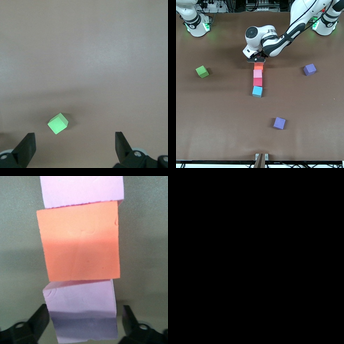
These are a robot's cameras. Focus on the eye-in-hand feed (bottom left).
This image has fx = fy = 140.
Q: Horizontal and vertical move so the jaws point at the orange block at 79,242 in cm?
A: 0.1 left; 8.1 up
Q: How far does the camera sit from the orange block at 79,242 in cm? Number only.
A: 10.3
